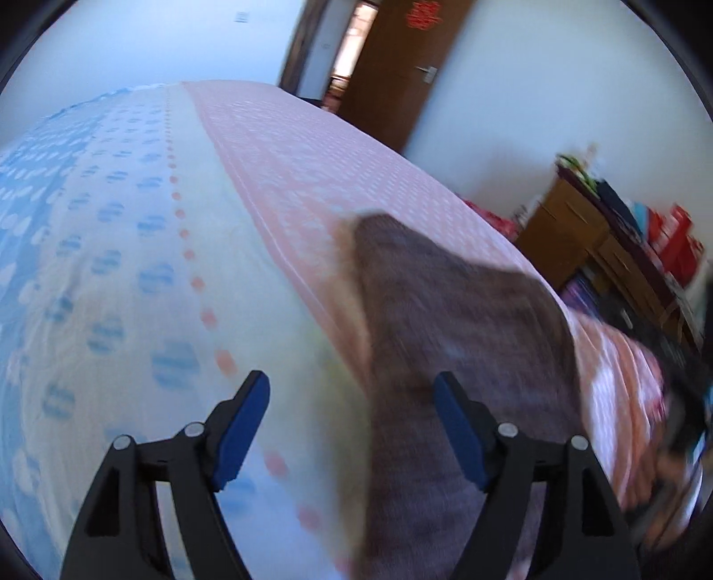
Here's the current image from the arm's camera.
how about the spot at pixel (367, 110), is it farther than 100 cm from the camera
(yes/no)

yes

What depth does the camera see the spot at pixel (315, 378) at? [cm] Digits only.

17.3

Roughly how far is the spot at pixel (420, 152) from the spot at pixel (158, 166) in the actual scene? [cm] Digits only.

224.3

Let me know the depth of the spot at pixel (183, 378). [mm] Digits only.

138

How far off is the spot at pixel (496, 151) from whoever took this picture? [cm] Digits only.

151.8

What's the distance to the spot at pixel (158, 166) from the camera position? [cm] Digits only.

26.4

